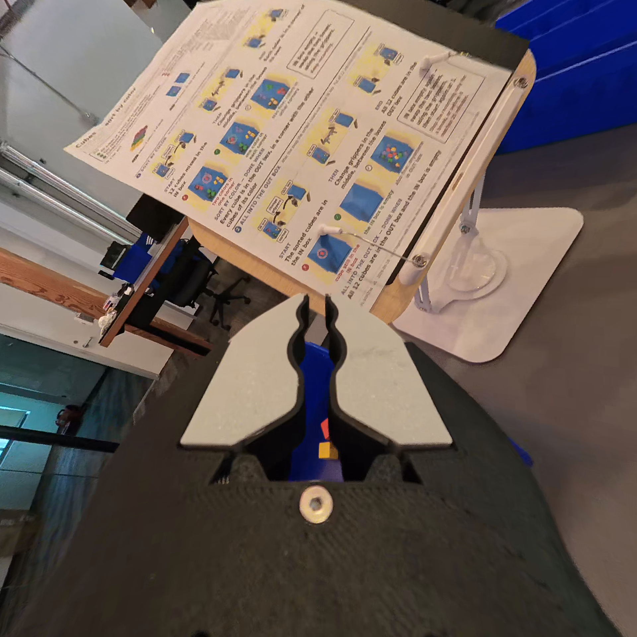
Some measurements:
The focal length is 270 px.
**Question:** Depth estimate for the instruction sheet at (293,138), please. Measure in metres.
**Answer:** Somewhere near 0.264 metres.

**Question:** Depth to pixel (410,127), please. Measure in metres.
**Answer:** Somewhere near 0.259 metres.

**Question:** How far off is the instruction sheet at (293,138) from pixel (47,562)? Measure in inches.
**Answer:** About 206.2 inches.

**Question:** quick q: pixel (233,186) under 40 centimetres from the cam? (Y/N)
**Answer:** Y

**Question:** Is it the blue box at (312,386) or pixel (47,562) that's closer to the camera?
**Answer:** Going with the blue box at (312,386).

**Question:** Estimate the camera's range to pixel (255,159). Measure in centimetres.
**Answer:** It's 26.4 centimetres away.

